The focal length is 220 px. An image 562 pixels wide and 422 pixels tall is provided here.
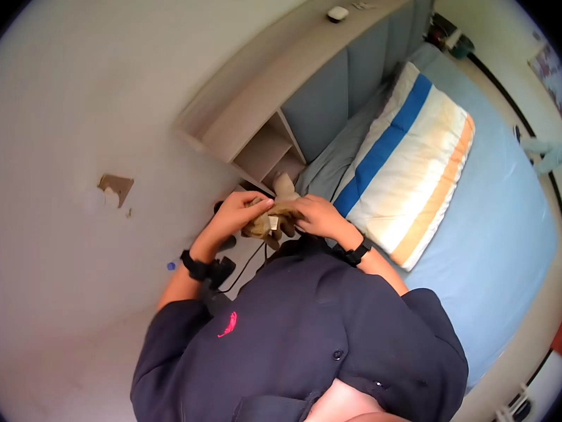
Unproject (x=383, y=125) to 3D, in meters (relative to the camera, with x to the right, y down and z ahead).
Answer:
(0.417, -0.354, 0.761)

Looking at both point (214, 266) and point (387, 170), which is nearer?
point (214, 266)

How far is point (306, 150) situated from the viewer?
0.791 meters

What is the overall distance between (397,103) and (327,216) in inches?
26.39

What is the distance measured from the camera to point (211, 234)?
349mm

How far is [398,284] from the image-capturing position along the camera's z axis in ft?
1.240

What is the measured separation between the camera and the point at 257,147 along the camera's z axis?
27.76 inches

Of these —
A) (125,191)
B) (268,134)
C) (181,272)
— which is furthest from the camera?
(268,134)

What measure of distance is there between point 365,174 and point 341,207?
159mm

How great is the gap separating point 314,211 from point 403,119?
644 mm

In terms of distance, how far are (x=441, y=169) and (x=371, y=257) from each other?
621 millimetres

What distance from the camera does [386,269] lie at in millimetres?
394

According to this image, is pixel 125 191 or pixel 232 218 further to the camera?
pixel 125 191

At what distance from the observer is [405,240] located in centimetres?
72.9

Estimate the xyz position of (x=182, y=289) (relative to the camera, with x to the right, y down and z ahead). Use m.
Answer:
(-0.175, 0.137, 0.337)

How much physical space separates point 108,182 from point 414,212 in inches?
38.03

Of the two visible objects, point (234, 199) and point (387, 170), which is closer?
point (234, 199)

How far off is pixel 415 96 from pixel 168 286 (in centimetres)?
108.2

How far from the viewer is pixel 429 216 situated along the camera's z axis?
72.5cm

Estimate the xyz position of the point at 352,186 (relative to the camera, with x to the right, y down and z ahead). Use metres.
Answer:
(0.276, -0.096, 0.799)

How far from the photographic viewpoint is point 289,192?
821 millimetres

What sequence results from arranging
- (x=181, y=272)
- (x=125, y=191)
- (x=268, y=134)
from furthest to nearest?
(x=268, y=134), (x=125, y=191), (x=181, y=272)

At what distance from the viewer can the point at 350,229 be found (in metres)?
0.435
